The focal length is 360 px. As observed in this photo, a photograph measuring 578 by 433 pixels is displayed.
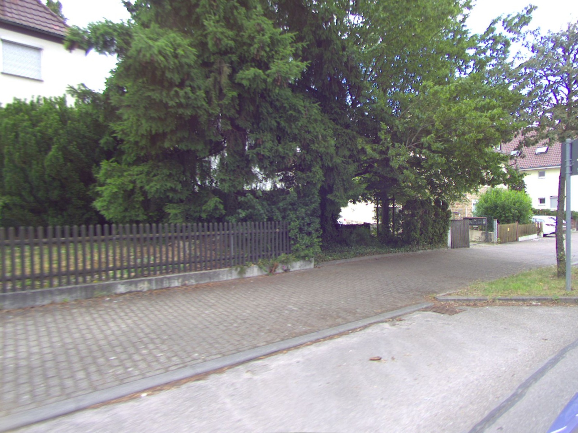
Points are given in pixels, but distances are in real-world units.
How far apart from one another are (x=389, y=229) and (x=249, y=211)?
25.1 feet

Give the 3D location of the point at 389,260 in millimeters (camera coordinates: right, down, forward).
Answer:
(2935, 1242, 10339)

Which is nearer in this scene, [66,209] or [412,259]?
[66,209]

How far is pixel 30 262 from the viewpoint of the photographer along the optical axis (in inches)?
228

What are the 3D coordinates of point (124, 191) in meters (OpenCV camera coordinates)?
(-3.72, -0.56, 8.29)

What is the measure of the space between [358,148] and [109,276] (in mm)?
6304

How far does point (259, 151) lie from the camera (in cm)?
749

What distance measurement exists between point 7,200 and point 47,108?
222 cm

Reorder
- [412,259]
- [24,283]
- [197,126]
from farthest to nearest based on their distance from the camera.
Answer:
[412,259] → [197,126] → [24,283]

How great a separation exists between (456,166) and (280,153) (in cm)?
609

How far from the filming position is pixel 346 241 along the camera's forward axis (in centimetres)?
1160

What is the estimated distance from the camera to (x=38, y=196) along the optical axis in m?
8.60

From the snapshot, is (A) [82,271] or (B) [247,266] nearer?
(A) [82,271]

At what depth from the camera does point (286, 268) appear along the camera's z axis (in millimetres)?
8417

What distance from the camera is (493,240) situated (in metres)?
18.1

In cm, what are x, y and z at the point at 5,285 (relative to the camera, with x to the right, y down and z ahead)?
(-405, 96, 532)

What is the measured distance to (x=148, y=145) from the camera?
803cm

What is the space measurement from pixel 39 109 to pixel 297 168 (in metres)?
6.10

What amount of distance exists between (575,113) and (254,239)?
23.4ft

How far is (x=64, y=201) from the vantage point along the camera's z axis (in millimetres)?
8911

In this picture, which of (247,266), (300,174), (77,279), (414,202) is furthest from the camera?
(414,202)

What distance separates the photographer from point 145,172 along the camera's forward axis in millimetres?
8045

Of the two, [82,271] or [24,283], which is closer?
[24,283]
